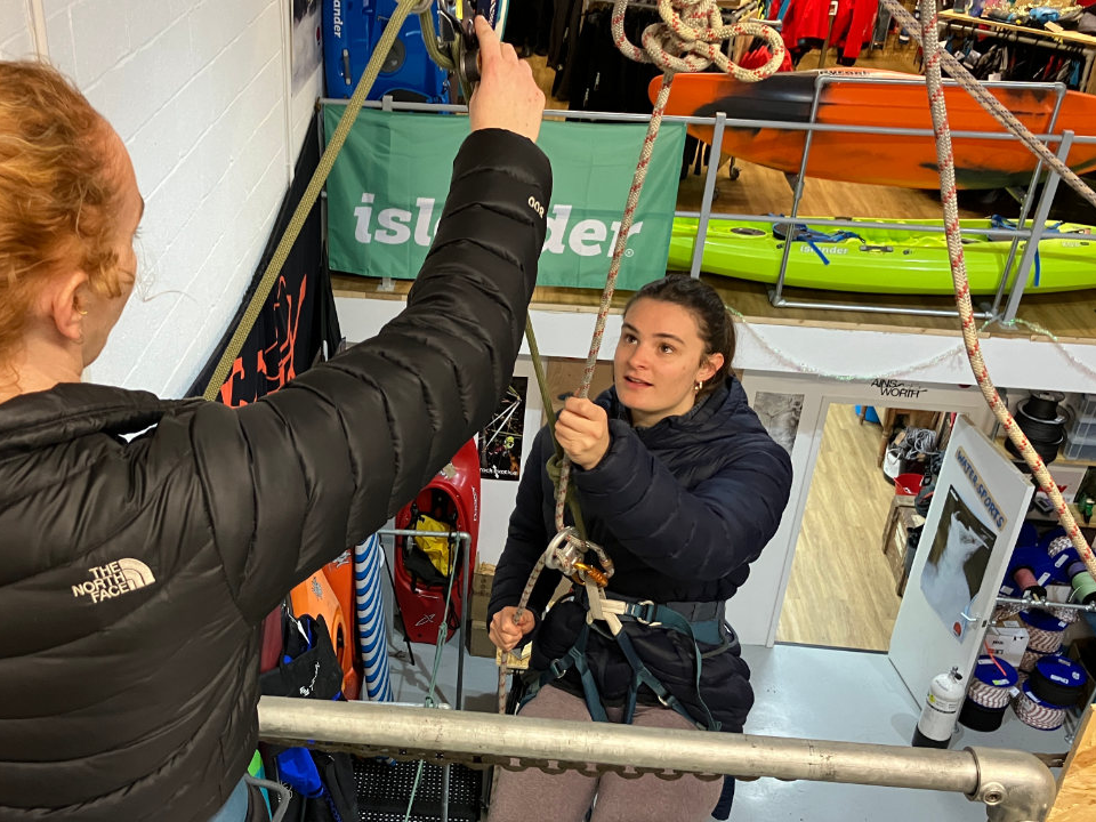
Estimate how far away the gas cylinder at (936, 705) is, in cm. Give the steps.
Edge pixels: (954, 669), (927, 747)
True size ≈ 39.6 cm
Size in the image = √((954 - 927)² + (747 - 669)²) = 83 px
Focal length ≈ 1000 px
Depth = focal length · true size / size in the image = 1000 · 39.6 / 83 = 477.1 cm
